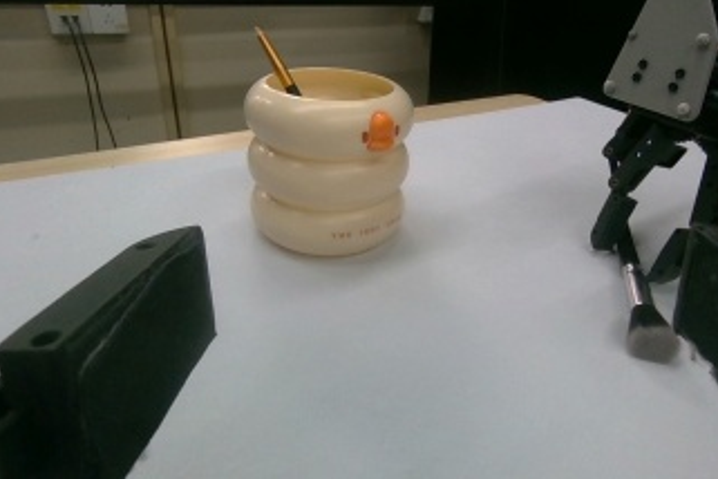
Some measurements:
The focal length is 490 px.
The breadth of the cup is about 9.6 centimeters.
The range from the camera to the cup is 26.8 centimeters.
